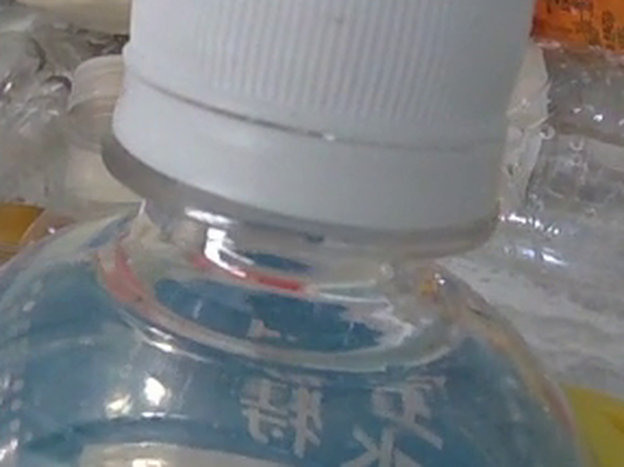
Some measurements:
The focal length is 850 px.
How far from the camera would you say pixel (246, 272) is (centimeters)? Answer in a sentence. It's 6.9 cm away.
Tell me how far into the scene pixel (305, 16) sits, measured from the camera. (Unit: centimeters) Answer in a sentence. It's about 6.2 cm away.
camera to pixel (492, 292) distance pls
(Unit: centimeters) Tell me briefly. Close to 27.1 cm.
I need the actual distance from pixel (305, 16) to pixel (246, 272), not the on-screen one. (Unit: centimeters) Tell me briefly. Roughly 2.1 cm.
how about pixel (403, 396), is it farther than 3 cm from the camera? Yes.
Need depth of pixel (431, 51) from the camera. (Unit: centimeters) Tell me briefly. About 6.4 cm.
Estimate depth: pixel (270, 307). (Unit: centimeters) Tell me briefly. 6.8 cm, roughly.
